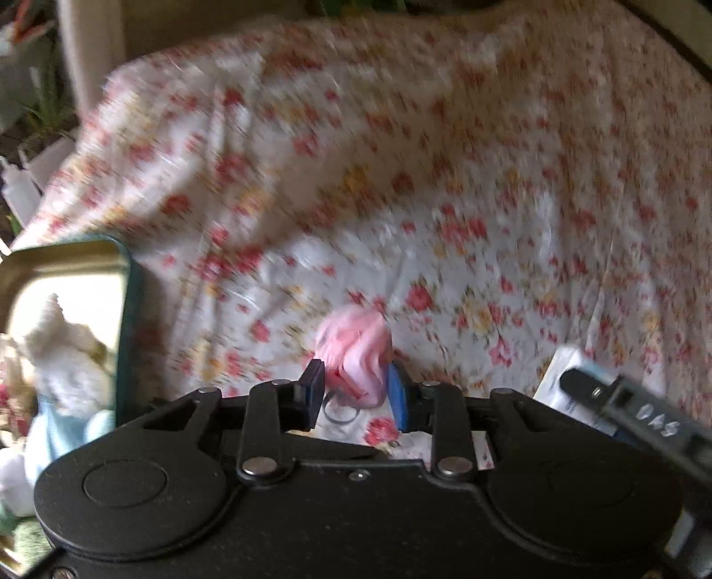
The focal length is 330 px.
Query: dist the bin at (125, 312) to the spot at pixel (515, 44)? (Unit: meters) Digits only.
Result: 0.61
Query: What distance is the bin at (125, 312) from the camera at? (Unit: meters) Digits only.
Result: 0.20
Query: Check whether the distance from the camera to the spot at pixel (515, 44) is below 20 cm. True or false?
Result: false
